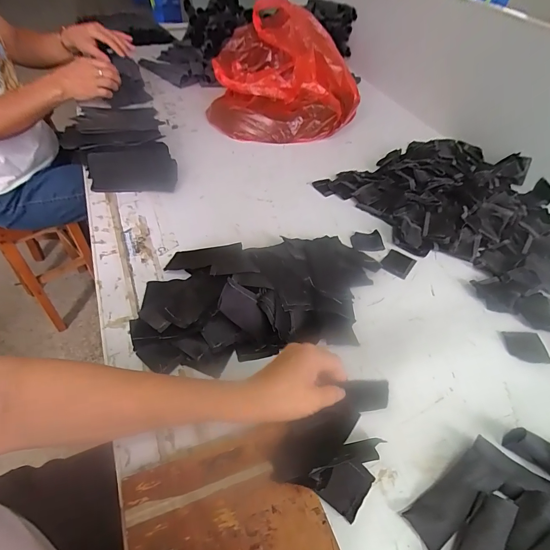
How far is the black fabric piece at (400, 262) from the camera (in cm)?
56.5
